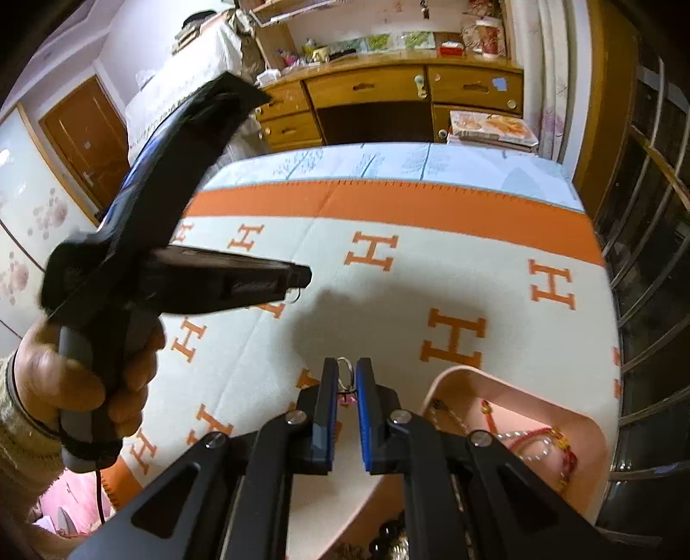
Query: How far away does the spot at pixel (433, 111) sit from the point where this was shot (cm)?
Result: ~75.9 cm
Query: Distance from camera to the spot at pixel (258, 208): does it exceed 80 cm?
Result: No
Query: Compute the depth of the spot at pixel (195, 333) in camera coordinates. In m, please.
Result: ~0.256 m
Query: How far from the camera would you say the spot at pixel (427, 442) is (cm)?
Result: ~6.5 cm
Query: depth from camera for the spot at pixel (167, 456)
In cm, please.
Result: ~18.3 cm
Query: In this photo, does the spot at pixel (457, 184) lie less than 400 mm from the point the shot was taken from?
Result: Yes
